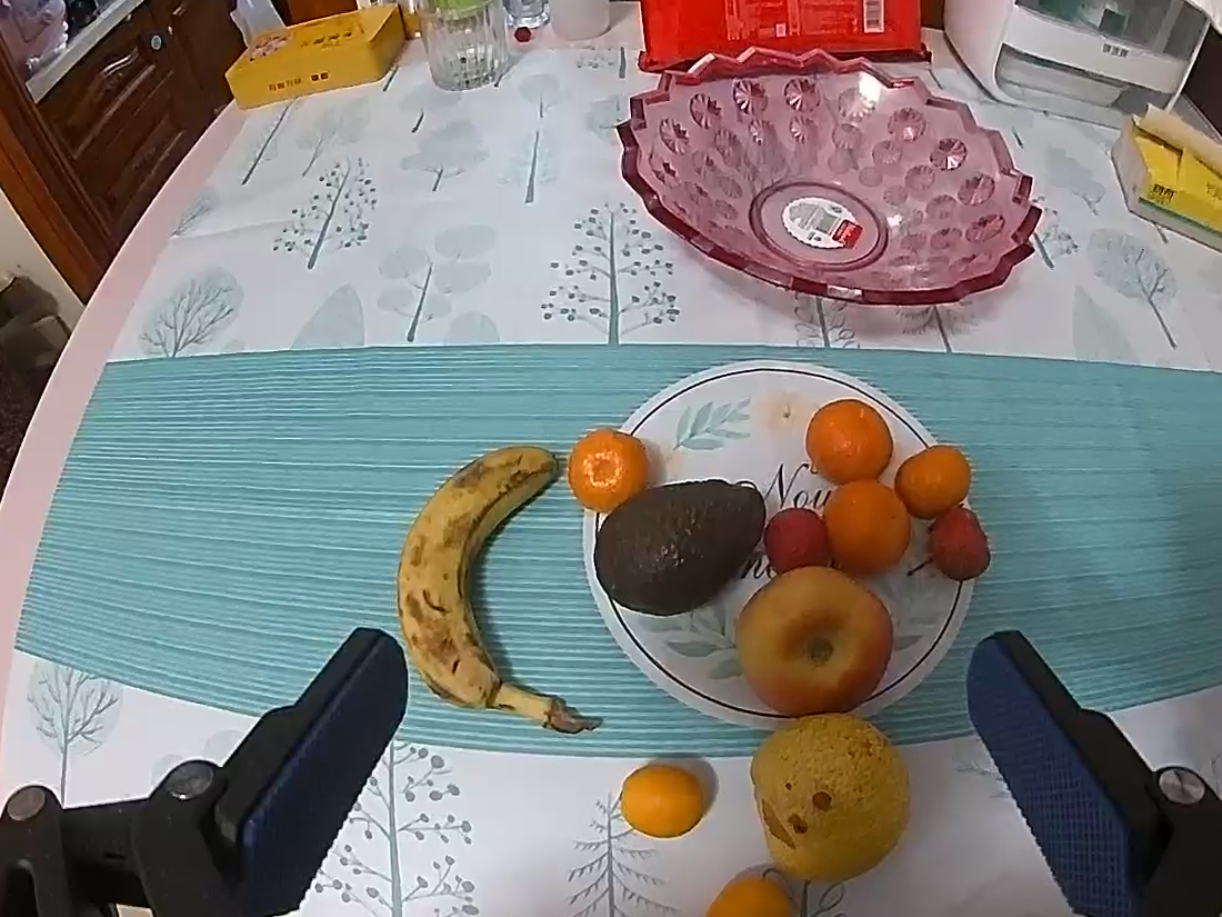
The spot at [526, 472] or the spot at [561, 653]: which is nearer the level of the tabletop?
the spot at [561, 653]

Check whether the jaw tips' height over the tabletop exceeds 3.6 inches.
yes

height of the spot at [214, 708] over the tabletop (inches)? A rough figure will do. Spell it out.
zero inches

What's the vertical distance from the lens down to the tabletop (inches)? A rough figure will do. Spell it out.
thirteen inches

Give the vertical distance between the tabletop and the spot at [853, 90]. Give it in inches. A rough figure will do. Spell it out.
two inches

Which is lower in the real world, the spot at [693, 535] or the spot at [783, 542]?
the spot at [783, 542]

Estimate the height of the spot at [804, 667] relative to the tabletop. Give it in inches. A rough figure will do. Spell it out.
two inches

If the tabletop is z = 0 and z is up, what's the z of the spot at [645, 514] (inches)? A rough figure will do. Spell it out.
two inches

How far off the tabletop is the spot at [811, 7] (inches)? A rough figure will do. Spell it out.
three inches

